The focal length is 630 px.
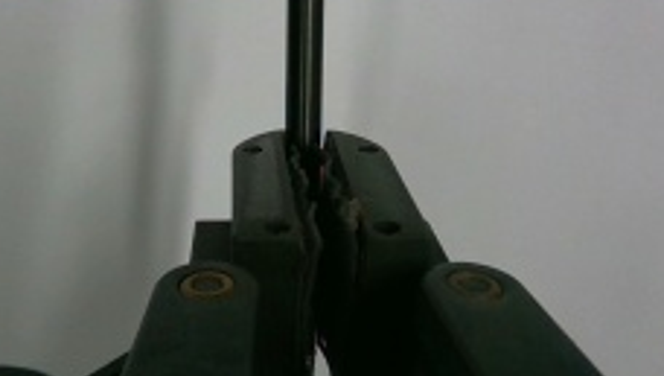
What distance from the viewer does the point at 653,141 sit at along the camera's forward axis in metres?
0.20

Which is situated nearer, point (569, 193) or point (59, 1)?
point (59, 1)

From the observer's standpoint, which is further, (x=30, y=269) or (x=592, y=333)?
(x=592, y=333)

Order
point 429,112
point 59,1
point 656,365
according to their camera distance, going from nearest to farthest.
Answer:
point 59,1 → point 429,112 → point 656,365

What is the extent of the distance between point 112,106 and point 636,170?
0.505 feet

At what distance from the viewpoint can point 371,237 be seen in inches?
3.03

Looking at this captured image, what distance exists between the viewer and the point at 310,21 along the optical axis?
90 mm

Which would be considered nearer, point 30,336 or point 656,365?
point 30,336

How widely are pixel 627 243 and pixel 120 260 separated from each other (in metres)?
0.15

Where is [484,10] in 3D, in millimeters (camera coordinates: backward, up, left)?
(-185, 51, -43)

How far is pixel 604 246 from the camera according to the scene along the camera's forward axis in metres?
0.20

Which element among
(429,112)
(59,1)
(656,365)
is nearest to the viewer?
(59,1)

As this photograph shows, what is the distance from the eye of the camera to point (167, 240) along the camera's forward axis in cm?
17.5

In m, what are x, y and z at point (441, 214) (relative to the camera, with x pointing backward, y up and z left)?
(-0.190, -0.007, -0.031)

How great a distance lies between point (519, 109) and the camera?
190mm

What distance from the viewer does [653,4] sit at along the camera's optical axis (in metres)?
0.19

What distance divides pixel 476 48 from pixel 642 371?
11.2 cm

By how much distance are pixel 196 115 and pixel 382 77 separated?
54 mm

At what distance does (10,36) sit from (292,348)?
13.2cm

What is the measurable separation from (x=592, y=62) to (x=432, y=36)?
48 millimetres

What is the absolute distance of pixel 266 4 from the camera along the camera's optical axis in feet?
0.57

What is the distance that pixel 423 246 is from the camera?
0.259ft

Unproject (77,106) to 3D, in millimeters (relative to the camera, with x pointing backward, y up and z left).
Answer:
(-166, 23, 71)
